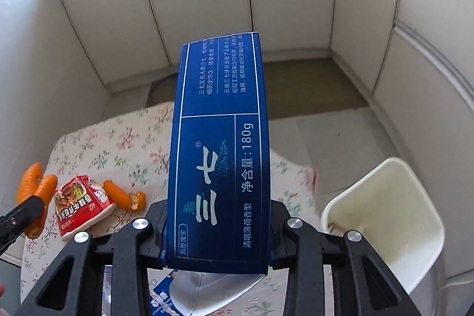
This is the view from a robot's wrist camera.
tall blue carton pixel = x=222, y=132
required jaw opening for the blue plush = Blue plush not found.
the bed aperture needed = Can't see any bed.
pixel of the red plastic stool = Not in frame.
